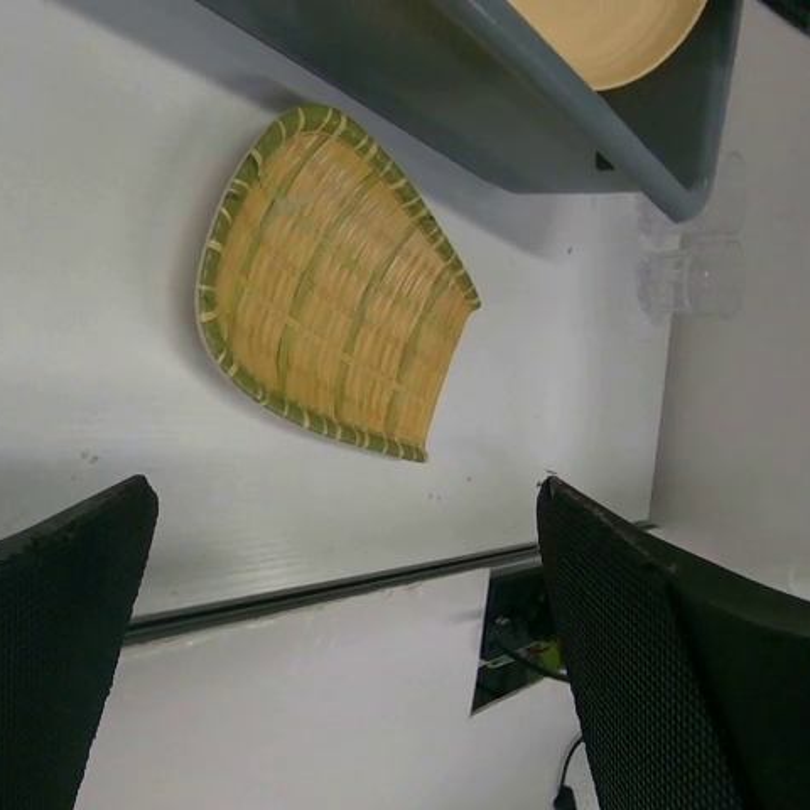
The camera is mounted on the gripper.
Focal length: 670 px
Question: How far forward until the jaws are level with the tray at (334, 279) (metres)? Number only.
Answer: 0.234

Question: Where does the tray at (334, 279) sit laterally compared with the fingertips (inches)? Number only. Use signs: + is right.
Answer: -0.6

